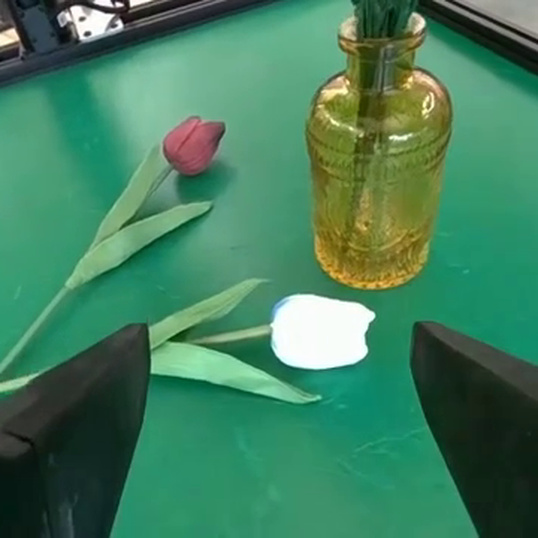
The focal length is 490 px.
please estimate depth for the white bud
Answer:
About 8.9in.
camera to the dark red tulip distance pls
Answer:
About 13.2in.
width of the white bud?
Answer:
About 1.8in.
3in wide hole, the dark red tulip pass or not
Return a boolean.
Answer:
True
